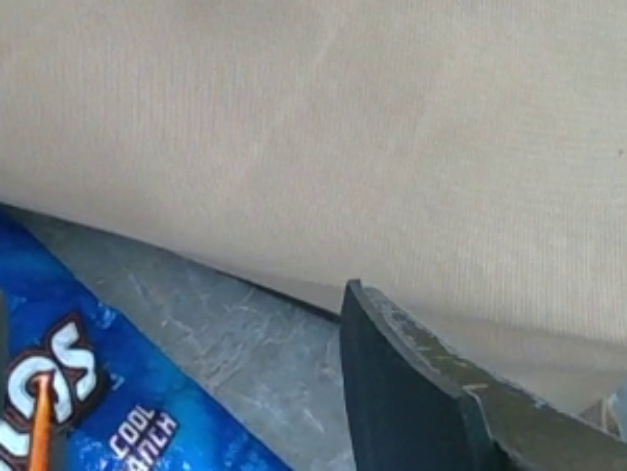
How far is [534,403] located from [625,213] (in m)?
0.187

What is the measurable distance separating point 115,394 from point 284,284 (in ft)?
0.245

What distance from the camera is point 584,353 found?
302 millimetres

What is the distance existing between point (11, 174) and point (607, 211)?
0.187 m

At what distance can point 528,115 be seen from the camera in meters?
0.271

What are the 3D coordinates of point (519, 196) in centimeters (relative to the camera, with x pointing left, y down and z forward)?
(-5.9, -1.2, 27.3)

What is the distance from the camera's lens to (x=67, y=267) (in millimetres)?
340

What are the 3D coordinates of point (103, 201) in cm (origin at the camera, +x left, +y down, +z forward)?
(7.0, -1.1, 29.1)

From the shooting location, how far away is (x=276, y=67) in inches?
10.83

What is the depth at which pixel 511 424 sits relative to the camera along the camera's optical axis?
94 millimetres

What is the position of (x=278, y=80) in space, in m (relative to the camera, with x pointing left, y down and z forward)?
(0.012, -0.048, 0.276)

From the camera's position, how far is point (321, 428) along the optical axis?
38.9 centimetres

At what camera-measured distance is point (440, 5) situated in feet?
0.874

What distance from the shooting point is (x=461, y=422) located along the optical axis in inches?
3.62

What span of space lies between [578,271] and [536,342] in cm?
3.2

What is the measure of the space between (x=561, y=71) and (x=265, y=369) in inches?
7.15

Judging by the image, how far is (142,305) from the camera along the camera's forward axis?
14.60 inches

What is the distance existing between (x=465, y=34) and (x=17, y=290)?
17.6 centimetres
